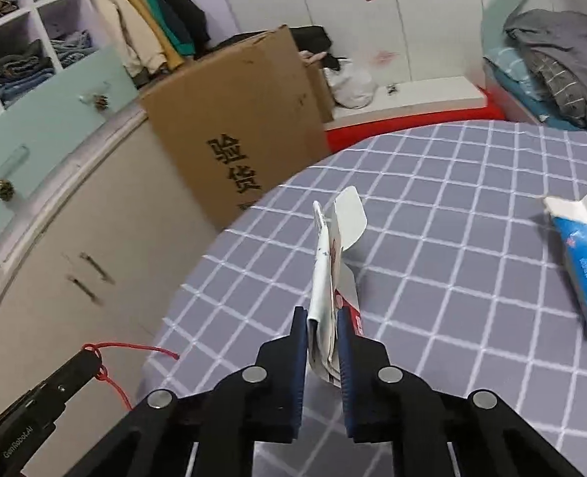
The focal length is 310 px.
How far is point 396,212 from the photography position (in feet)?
0.85

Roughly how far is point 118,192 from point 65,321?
389 millimetres

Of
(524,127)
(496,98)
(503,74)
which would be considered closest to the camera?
(524,127)

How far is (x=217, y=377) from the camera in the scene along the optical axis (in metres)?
0.20

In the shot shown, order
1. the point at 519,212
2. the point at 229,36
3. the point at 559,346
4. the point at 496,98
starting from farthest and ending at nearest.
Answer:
the point at 229,36
the point at 496,98
the point at 519,212
the point at 559,346

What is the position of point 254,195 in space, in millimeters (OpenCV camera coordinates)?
(-131, -144, 1029)

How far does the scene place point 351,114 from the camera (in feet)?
3.79

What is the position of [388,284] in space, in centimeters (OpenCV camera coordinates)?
(6.8, 3.3, 21.2)

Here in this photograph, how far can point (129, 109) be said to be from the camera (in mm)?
909

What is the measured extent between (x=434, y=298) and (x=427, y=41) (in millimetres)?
1394

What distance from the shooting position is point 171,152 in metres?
0.95

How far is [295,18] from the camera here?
1.14m

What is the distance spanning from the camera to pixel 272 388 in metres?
0.07

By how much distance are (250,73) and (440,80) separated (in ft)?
3.17

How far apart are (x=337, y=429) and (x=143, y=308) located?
0.83m

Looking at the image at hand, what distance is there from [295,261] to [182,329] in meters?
0.12

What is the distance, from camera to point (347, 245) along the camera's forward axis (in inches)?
7.04

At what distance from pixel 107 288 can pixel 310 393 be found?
0.75 m

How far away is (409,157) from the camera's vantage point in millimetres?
306

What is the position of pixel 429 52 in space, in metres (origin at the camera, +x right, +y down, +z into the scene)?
(0.603, -0.865, 1.127)

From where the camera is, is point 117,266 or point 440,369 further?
point 117,266

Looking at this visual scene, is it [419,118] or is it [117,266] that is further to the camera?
[419,118]
